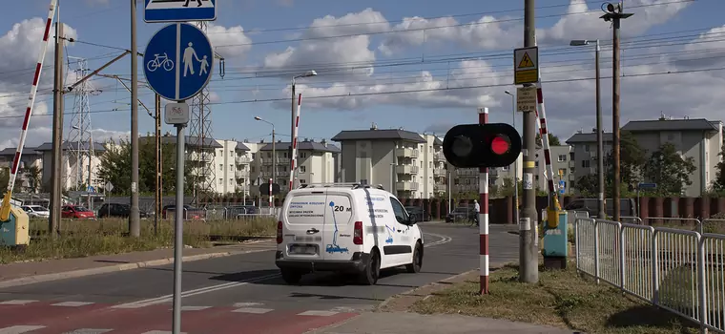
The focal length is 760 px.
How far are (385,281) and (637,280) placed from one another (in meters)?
6.35

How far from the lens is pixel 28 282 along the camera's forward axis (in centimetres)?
1509

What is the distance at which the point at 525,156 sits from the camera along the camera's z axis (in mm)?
12961

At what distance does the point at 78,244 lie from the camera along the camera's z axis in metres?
21.4

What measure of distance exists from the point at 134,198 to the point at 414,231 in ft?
39.3

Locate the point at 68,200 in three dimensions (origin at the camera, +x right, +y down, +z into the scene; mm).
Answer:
(-29905, 3441, 76812)

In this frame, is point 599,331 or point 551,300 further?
point 551,300

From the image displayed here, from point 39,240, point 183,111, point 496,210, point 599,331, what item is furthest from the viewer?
point 496,210

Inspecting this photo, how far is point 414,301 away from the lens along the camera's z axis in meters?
11.6

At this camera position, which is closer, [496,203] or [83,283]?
[83,283]

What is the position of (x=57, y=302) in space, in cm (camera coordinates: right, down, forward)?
(-496, 221, 1231)

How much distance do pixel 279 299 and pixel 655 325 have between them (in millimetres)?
6393

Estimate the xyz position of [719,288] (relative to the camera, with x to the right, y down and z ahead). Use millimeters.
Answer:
(3661, 1246, 7746)

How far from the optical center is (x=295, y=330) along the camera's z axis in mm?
9578

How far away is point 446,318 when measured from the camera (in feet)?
32.9

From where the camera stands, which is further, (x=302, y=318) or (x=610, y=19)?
(x=610, y=19)

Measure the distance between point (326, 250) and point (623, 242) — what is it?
573 cm

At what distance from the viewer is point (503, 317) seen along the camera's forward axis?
9922 mm

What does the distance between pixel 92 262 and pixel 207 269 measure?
2.91 meters

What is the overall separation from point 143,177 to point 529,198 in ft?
220

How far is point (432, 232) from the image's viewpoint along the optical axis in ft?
143

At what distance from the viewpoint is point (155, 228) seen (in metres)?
26.6

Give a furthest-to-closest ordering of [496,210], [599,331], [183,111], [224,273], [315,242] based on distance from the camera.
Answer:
1. [496,210]
2. [224,273]
3. [315,242]
4. [599,331]
5. [183,111]
